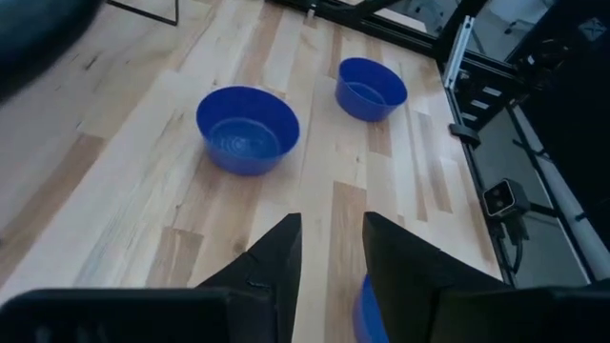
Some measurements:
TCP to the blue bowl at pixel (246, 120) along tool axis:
12.8 inches.
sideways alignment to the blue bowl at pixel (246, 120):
3.7 inches left.
